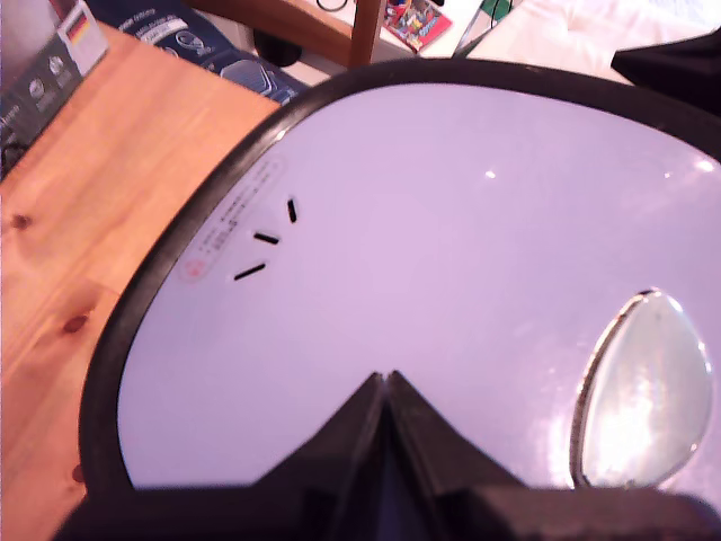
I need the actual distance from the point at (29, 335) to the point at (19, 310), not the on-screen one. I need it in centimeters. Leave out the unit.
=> 2.2
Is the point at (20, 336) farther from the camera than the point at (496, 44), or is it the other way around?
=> point at (496, 44)
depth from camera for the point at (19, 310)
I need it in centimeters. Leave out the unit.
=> 38.1
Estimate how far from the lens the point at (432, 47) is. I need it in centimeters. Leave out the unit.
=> 97.3
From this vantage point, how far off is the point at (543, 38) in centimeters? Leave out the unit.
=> 90.5
